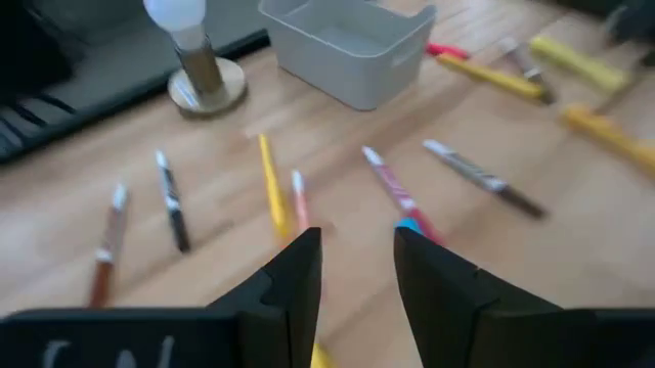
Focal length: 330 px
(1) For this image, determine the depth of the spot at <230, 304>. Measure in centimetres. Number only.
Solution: 6.1
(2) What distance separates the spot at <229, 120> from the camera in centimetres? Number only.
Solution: 41.5
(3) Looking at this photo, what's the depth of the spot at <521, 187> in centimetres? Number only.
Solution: 33.0
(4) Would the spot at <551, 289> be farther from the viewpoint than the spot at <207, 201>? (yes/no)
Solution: No.
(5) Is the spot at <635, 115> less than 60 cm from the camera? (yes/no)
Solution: Yes.
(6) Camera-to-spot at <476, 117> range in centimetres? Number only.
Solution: 39.1
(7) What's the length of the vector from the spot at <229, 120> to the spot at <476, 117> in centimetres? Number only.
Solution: 30.0
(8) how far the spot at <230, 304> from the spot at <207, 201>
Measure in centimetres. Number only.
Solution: 30.6
